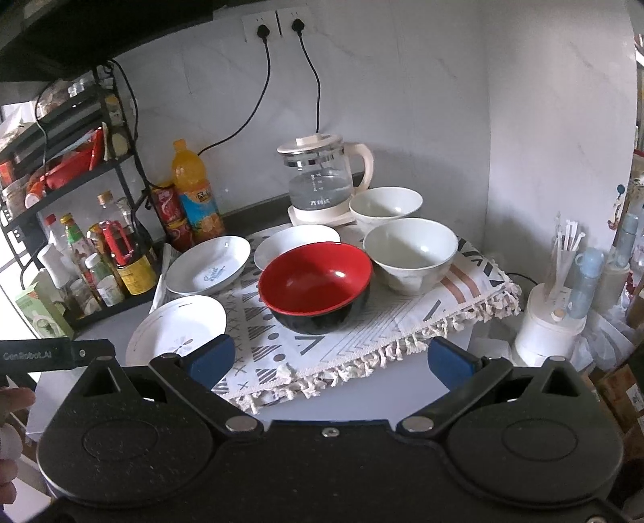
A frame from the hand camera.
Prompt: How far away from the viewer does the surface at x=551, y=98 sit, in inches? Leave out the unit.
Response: 24.9

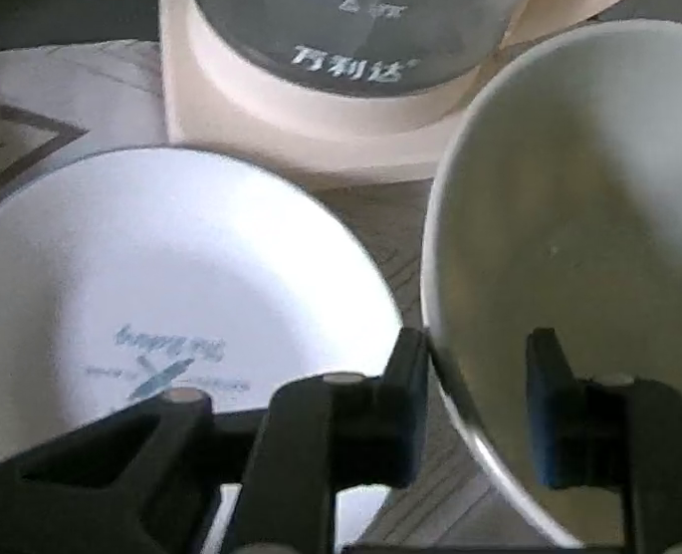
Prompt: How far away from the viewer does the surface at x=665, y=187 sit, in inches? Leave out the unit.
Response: 8.2

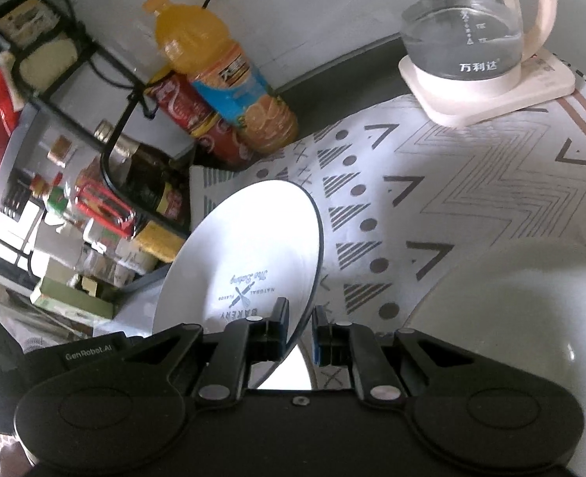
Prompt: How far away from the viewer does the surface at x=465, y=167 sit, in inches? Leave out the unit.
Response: 10.1

